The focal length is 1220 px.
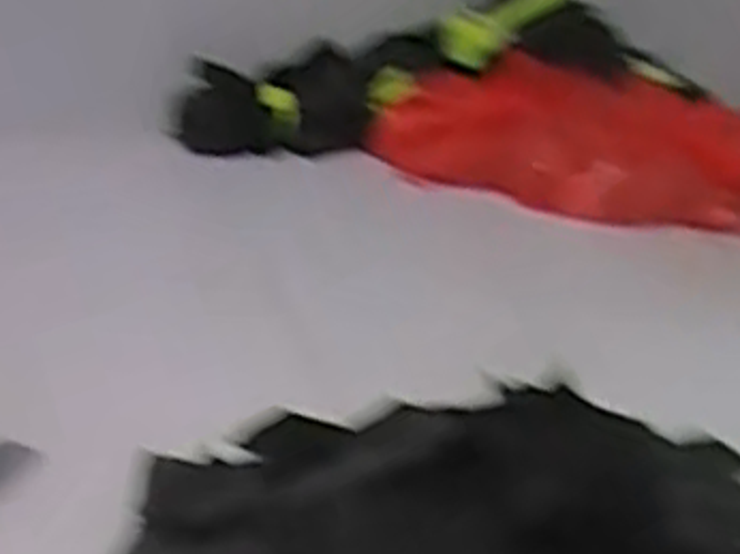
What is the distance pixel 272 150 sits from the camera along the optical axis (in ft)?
4.476

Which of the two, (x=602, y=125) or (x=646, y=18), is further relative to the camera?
(x=646, y=18)

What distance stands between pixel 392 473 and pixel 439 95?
2.410ft

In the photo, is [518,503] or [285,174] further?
[285,174]

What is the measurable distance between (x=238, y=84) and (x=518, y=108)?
13.55 inches

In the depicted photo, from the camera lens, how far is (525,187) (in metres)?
1.253

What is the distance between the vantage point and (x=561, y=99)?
4.051 ft

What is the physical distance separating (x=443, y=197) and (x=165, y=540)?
0.681 metres

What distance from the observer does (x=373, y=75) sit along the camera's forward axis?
1409mm

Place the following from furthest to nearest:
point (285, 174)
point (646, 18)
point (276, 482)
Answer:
point (646, 18)
point (285, 174)
point (276, 482)

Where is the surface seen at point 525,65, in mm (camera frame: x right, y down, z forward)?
(157, -217, 1282)

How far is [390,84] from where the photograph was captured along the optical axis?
55.70 inches

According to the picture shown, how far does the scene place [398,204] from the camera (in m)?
1.253

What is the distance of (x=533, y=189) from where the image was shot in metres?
1.255

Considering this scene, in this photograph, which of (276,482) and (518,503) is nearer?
(518,503)

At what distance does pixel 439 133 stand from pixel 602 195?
195mm

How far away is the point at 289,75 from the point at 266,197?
0.577 feet

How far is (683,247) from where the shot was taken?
114.5 centimetres

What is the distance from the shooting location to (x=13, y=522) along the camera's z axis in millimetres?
681

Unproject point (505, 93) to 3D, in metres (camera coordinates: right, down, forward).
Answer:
(0.136, -0.187, 1.265)

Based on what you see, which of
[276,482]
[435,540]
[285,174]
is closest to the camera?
[435,540]

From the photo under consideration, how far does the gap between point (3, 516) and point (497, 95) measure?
74.5 cm

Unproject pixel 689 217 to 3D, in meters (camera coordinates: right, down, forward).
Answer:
(0.286, -0.053, 1.138)
